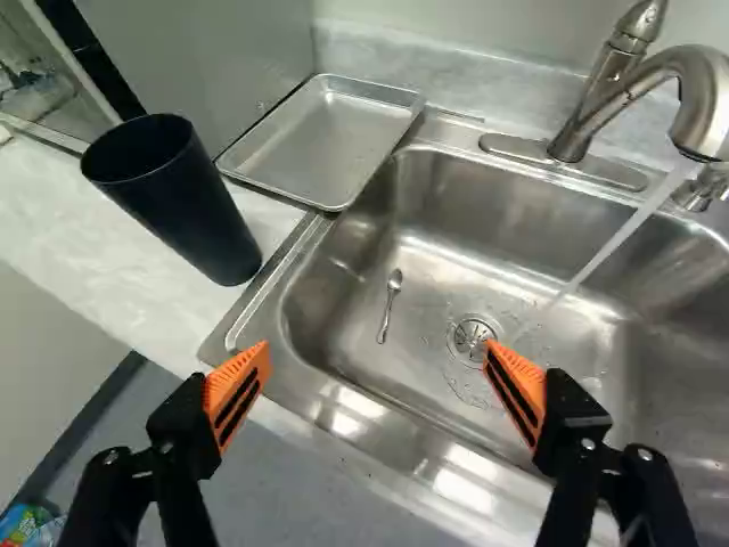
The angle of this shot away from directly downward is 31 degrees.
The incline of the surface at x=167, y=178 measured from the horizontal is 84 degrees.
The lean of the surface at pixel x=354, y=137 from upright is 88 degrees.
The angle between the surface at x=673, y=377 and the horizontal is 87 degrees.
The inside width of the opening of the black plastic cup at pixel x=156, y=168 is 8.1 centimeters.
